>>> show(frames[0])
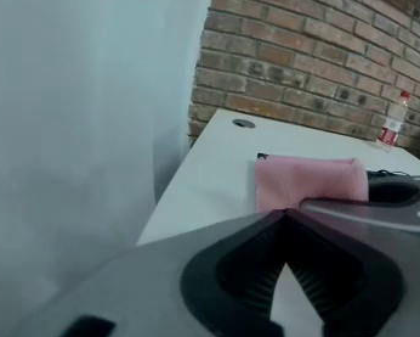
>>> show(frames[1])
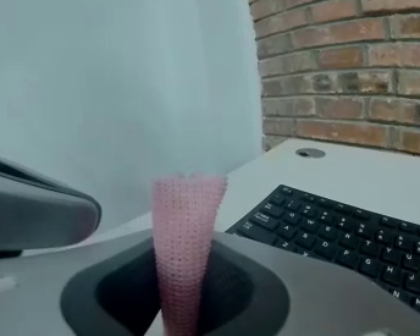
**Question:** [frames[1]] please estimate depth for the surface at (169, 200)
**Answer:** ~74 mm

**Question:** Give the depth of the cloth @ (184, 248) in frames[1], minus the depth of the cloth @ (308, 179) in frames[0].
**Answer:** -53 mm

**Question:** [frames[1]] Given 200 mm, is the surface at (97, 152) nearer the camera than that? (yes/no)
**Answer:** no

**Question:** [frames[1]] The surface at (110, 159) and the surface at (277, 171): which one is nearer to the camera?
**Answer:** the surface at (277, 171)

